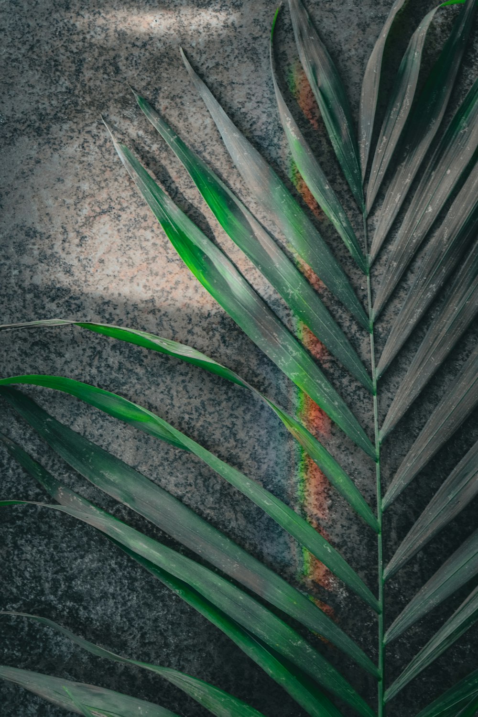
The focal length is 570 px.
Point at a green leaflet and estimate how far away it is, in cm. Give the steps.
Pixel: (242, 302)
Opposite edges: (113, 139), (373, 457)
Size in pixels = sqrt((373 - 113)^2 + (457 - 139)^2) = 411 px
Physical size: about 23.5 cm
Depth = focal length * physical size / size in pixels = 570 * 23.5 / 411 = 32.6 cm
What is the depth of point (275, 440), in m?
0.34
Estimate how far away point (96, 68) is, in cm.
37.4
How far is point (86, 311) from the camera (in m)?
0.36
